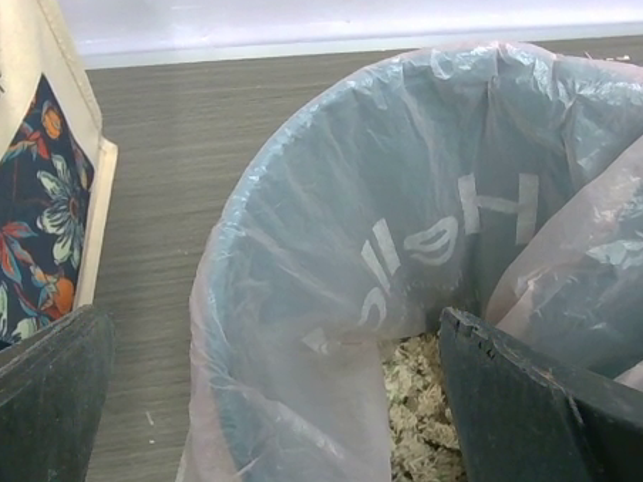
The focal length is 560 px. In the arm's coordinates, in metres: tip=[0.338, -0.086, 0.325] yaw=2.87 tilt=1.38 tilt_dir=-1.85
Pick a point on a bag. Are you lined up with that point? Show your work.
Bag: at (522, 186)
Where the gripper would land if lowered vertically: (269, 382)
Error right in the image ≈ 0.134 m
Error up in the image ≈ 0.116 m
Image right, in the arm's axes = (cos(yaw), sin(yaw)) = (cos(2.87), sin(2.87)) = (-0.963, 0.268)
Image up, in the arm's axes = (-sin(yaw), cos(yaw)) = (-0.268, -0.963)
Move = error right × image right + error up × image up = 0.134 × (-0.963, 0.268) + 0.116 × (-0.268, -0.963) = (-0.160, -0.076) m
Target = tip + move = (0.338, -0.086) + (-0.160, -0.076) = (0.178, -0.162) m
Distance to move = √((-0.160)² + (-0.076)²) = 0.177 m
Lined up (within 0.02 m)? 0.177 ≥ 0.02, so no
